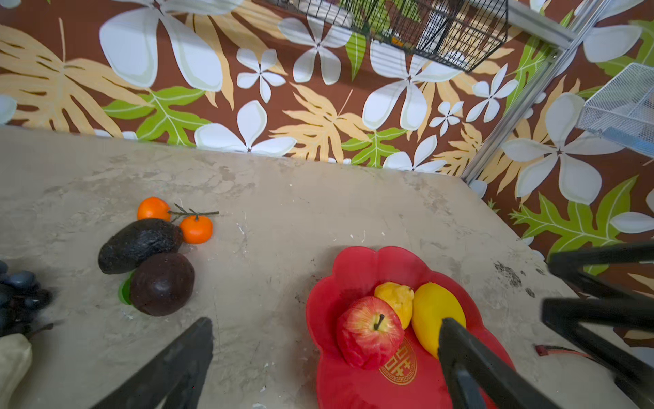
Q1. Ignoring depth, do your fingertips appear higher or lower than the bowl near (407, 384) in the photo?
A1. Higher.

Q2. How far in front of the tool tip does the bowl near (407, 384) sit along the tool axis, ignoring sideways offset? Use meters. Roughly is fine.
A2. 0.09 m.

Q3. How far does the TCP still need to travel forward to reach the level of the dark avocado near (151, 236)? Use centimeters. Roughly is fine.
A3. 16 cm.

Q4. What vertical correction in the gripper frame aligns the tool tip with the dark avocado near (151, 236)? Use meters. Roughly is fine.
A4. 0.06 m down.

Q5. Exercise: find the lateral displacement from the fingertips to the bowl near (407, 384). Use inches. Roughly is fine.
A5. 4 in right.

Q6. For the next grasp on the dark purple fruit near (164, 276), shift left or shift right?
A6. Left.

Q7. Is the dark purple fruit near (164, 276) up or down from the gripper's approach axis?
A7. Down.

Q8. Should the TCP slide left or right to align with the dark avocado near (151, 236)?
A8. Left.

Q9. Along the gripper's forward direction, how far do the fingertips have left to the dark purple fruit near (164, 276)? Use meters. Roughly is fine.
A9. 0.12 m.

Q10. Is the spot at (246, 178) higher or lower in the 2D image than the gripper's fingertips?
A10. Higher.

